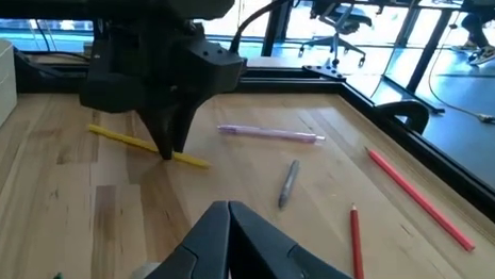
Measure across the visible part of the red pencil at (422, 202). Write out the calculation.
Actual size ≈ 16.3 cm
Edges: (367, 149), (471, 248)
Apparent size = √((471 − 367)² + (248 − 149)²) = 144 px
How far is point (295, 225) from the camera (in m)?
0.333
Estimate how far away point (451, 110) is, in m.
2.769
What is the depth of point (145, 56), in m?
0.294
